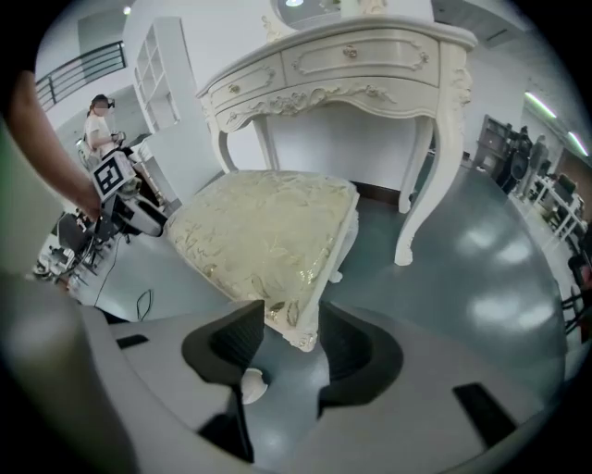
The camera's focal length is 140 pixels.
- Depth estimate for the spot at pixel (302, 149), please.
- Around 84.5 cm.
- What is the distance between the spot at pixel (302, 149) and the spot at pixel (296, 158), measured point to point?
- Around 9.1 cm.
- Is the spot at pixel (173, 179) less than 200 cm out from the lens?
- Yes.
